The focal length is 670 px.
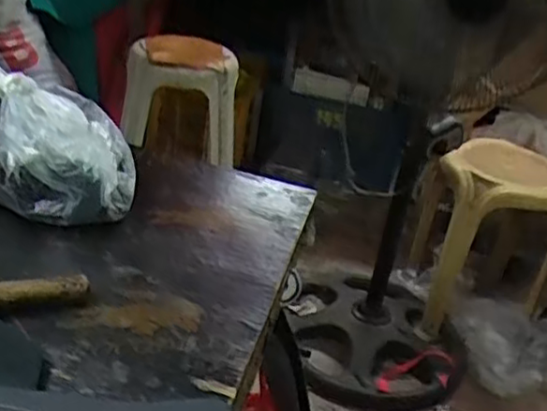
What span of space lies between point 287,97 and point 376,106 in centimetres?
62.9

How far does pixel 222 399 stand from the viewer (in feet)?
1.50

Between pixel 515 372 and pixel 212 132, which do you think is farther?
pixel 212 132

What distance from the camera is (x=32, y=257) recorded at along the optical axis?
573 mm

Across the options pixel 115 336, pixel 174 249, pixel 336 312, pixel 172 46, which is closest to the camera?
pixel 115 336

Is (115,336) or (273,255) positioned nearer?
(115,336)

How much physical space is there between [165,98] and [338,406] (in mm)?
1428

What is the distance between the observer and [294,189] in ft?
2.45

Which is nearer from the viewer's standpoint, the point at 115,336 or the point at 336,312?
the point at 115,336

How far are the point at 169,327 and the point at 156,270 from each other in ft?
0.26

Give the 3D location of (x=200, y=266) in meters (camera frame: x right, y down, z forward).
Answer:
(-0.065, 0.054, 0.595)

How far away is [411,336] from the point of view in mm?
1625

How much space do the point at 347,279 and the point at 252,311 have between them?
1.29 metres

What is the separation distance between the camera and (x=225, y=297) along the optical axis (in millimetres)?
563

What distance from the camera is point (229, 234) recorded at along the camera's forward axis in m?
0.66

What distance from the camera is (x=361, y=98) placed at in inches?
92.97

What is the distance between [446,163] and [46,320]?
3.843ft

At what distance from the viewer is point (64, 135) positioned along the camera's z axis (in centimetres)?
61.3

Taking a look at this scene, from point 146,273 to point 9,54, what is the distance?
5.479ft

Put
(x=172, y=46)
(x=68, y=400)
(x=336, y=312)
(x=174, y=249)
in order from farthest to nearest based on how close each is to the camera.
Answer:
(x=172, y=46) → (x=336, y=312) → (x=174, y=249) → (x=68, y=400)

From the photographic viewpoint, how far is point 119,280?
565 millimetres

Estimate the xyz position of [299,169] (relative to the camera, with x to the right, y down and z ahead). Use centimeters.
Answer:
(8.9, -12.6, 234.7)

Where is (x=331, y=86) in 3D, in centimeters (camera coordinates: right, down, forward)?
(21.4, -44.2, 251.9)
